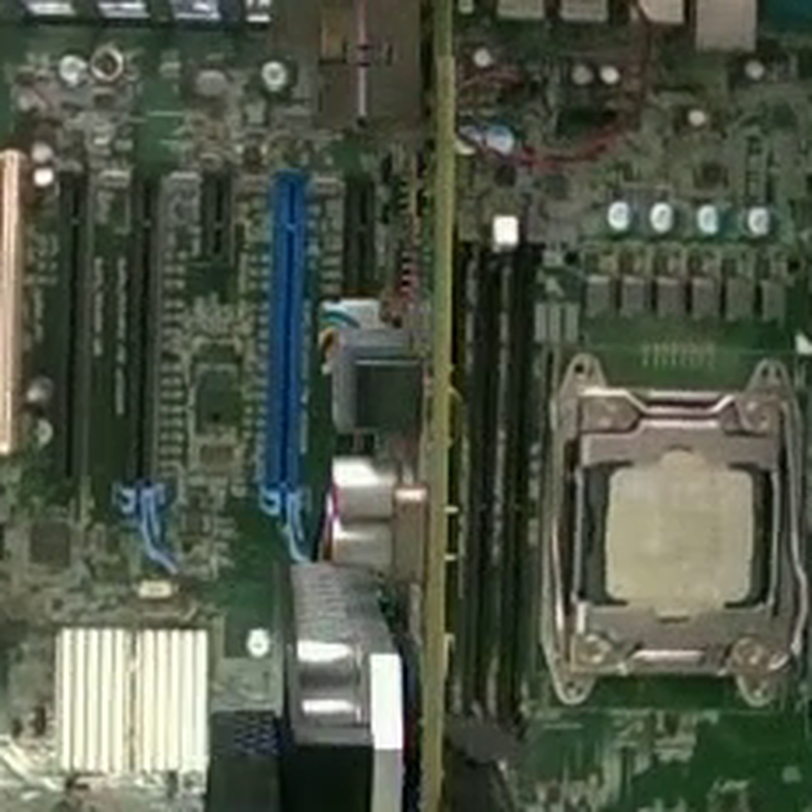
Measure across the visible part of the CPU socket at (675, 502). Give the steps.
True span: about 8.2 cm
Edge pixels: (675, 393), (675, 673)
Apparent span = 673 - 393 = 280 px
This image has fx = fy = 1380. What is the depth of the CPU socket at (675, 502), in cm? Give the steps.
Depth = focal length * true span / apparent span = 1380 * 8.2 / 280 = 40.4 cm
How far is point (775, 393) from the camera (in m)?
0.404
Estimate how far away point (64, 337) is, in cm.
39.6
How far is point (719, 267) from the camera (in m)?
0.403
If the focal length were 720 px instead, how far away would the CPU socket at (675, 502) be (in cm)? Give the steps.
Depth = focal length * true span / apparent span = 720 * 8.2 / 280 = 21.1 cm
